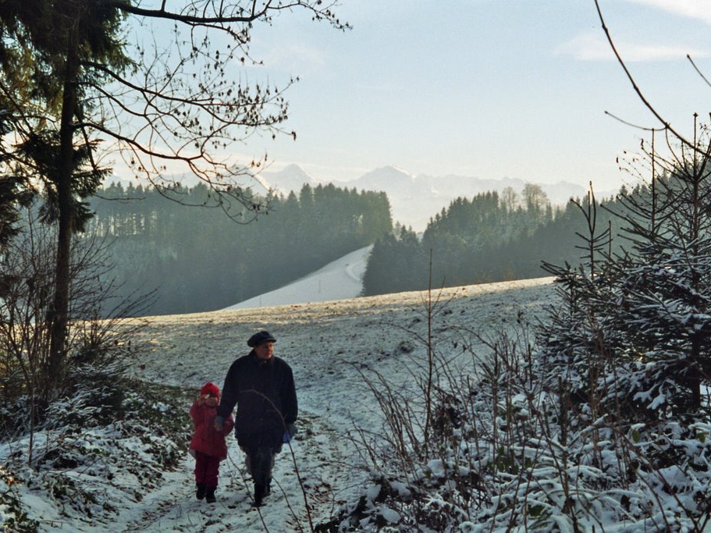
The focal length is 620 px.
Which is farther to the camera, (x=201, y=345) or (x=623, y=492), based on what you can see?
(x=201, y=345)

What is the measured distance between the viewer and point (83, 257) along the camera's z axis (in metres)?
9.94

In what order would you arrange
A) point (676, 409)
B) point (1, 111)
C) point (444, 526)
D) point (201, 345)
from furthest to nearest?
point (201, 345)
point (1, 111)
point (676, 409)
point (444, 526)

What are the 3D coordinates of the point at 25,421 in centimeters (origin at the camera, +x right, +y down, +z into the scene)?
(-442, 207, 838)

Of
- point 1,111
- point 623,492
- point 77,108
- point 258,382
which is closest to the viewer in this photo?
point 623,492

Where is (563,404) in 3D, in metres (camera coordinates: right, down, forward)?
(1.15, 0.77, 3.39)

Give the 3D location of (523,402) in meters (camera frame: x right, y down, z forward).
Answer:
(1.67, 1.35, 6.10)

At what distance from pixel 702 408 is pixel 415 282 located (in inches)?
2954

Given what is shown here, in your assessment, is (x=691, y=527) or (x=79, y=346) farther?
(x=79, y=346)

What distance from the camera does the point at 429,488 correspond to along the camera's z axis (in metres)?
4.58

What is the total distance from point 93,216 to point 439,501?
1041 centimetres

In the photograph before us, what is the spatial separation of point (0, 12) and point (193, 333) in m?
16.4

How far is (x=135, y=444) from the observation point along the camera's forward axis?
8.85 m

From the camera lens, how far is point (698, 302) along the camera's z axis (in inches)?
222

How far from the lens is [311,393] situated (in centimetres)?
1580

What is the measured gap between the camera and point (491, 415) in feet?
24.9

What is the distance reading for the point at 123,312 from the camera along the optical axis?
9510mm

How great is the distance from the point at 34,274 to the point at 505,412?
6229mm

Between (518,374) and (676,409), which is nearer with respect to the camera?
(518,374)

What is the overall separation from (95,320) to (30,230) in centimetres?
174

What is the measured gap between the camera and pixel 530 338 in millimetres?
15879

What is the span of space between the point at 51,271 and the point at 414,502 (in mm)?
6460

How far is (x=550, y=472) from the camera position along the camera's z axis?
132 inches
